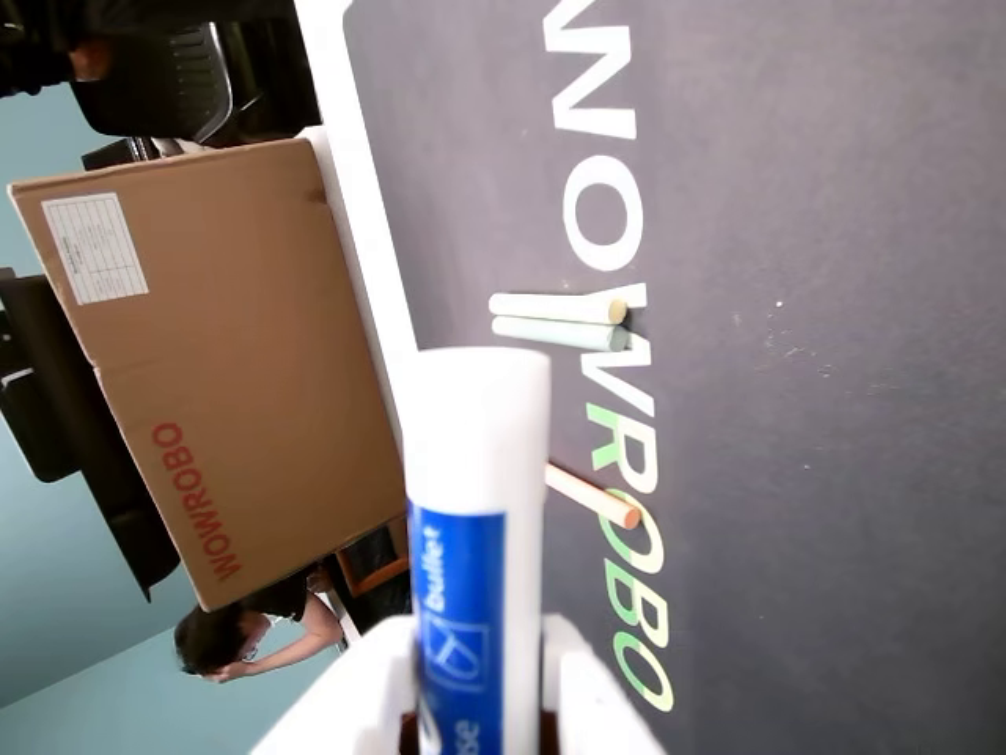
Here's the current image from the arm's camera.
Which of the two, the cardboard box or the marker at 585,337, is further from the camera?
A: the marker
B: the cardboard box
B
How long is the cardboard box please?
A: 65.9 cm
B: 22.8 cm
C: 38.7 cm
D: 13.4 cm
C
